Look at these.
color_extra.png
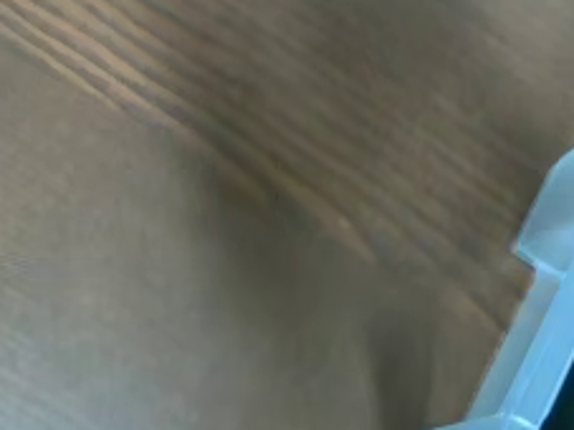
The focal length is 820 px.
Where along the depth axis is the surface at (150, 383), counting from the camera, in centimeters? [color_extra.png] 36.7 centimetres
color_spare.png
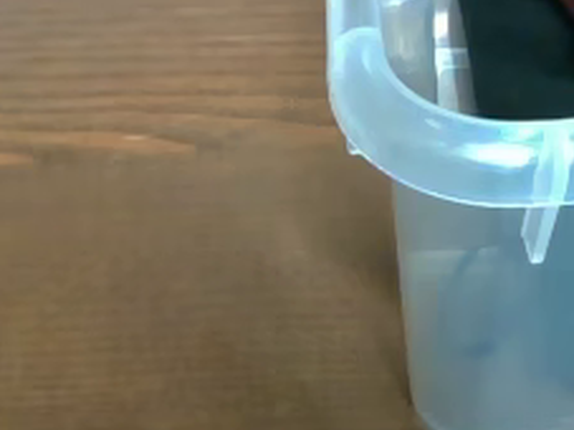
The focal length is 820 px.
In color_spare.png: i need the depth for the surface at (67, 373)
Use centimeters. 26.0 centimetres
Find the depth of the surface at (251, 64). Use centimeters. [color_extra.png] 40.8 centimetres
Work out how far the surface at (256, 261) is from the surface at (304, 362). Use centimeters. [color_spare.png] 4.4 centimetres
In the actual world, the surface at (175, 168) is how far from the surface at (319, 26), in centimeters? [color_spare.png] 10.3 centimetres
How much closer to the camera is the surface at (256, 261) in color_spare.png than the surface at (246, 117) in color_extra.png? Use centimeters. 11.8 centimetres
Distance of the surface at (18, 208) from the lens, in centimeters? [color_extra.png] 37.1 centimetres
